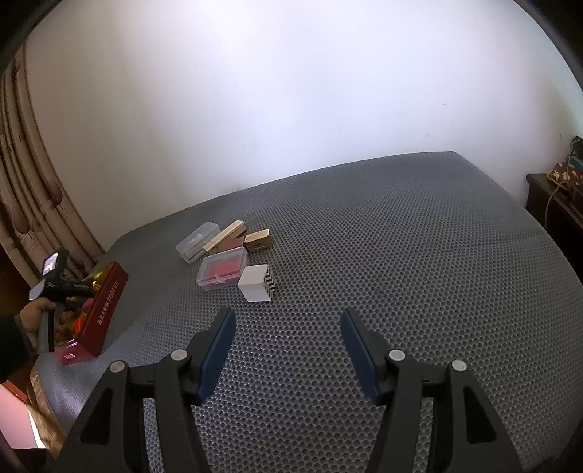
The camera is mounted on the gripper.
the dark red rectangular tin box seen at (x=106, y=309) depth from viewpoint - 33.4 cm
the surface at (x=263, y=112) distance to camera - 45.8 cm
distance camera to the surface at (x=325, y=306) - 22.8 cm
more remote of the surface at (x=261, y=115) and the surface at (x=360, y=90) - the surface at (x=261, y=115)
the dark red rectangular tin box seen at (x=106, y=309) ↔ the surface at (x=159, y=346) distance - 21.3 cm
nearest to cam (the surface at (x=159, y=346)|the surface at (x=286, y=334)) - the surface at (x=286, y=334)
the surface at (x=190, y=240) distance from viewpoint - 39.9 cm
